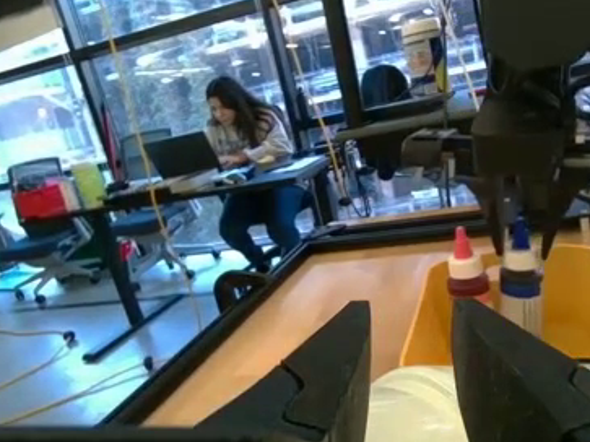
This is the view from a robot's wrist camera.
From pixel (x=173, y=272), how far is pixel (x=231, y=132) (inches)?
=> Around 55.2 inches.
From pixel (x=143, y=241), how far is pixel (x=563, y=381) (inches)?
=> Around 152.5 inches.
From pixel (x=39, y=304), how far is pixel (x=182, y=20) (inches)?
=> Around 87.4 inches.
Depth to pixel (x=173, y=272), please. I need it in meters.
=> Around 3.880 meters.
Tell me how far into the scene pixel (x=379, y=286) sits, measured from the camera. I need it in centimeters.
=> Around 70.8 centimeters.
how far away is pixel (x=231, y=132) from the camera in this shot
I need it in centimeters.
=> Around 288.7 centimeters.
